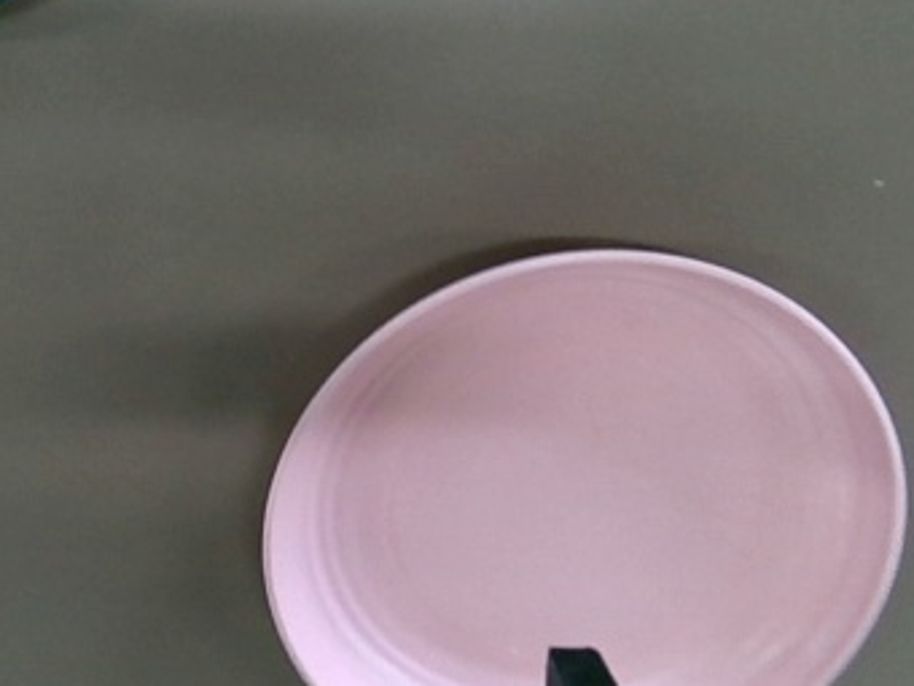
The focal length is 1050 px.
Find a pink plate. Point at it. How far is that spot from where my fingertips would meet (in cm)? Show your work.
Where the fingertips would meet: pixel (241, 672), depth ≈ 16.4 cm
Pink plate: pixel (587, 515), depth ≈ 34.4 cm
Ahead = object depth − fingertip depth = 34.4 − 16.4 = 18.0 cm
Right of the fingertips ≈ 10.3 cm
Down from the fingertips ≈ 1.6 cm
Total distance = √(ahead² + right² + down²) = √(18.0² + 10.3² + 1.6²) = 20.8 cm
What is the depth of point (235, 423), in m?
0.335
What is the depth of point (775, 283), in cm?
31.9
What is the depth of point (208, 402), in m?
0.333
